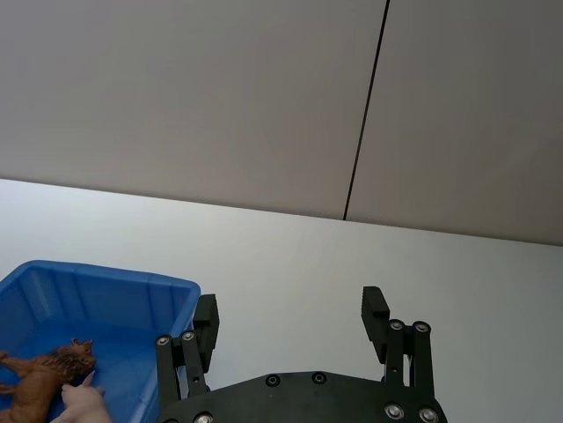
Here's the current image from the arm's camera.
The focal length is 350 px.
distance camera pixel (428,254)
Measure in cm. No need to be exact.
=> 53 cm
distance camera pixel (55,192)
Measure in cm. No need to be exact.
=> 58 cm
distance camera pixel (511,150)
Measure in cm. No need to be exact.
=> 50 cm
distance camera pixel (349,325)
Measure in cm. No need to be exact.
=> 40 cm
distance camera pixel (143,120)
Measure in cm. No need to be exact.
=> 54 cm
distance camera pixel (42,169)
Measure in cm. No need to be exact.
=> 60 cm
Estimate the distance from the camera to pixel (281,185). Measure in cm. No need to be exact.
=> 58 cm
